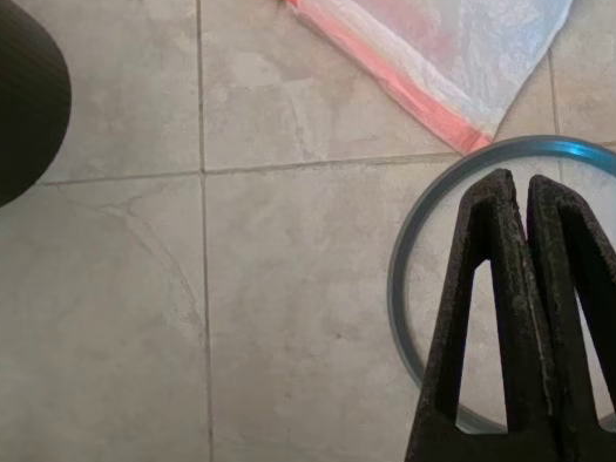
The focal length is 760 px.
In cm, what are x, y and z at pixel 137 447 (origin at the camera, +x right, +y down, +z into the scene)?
(-13.5, 17.9, 65.6)

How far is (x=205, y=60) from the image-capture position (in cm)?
68.0

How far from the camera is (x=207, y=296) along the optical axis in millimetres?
659

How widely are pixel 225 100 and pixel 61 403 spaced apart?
0.290 metres

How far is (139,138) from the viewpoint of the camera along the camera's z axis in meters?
0.688

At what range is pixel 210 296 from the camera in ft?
2.160

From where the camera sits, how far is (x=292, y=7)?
665 mm

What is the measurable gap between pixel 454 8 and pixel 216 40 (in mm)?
209

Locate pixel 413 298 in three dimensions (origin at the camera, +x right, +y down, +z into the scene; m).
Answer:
(0.089, 0.056, 0.617)

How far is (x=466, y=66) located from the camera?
2.033ft

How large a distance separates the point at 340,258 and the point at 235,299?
0.312ft

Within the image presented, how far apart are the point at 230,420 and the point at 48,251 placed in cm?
21.5

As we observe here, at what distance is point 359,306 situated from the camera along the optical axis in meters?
0.628

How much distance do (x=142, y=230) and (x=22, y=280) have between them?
4.38 inches

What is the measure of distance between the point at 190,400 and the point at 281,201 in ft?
0.595

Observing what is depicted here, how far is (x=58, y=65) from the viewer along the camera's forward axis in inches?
27.24

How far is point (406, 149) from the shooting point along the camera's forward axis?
63.3cm

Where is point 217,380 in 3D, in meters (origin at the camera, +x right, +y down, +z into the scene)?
(-0.070, 0.124, 0.648)
